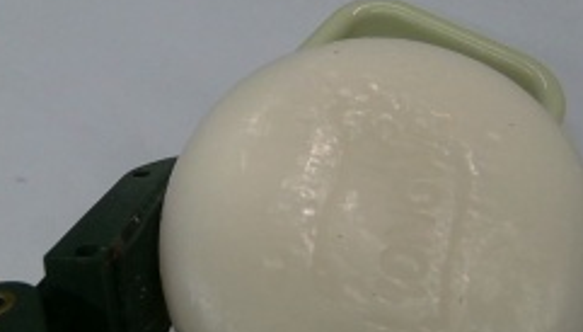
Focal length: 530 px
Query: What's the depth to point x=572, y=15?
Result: Point x=572, y=15 sits about 22.1cm away.
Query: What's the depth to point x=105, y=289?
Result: Point x=105, y=289 sits about 6.8cm away.
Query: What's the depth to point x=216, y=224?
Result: Point x=216, y=224 sits about 6.9cm away.
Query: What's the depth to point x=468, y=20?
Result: Point x=468, y=20 sits about 22.4cm away.
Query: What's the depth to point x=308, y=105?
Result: Point x=308, y=105 sits about 7.5cm away.
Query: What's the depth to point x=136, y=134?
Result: Point x=136, y=134 sits about 20.4cm away.
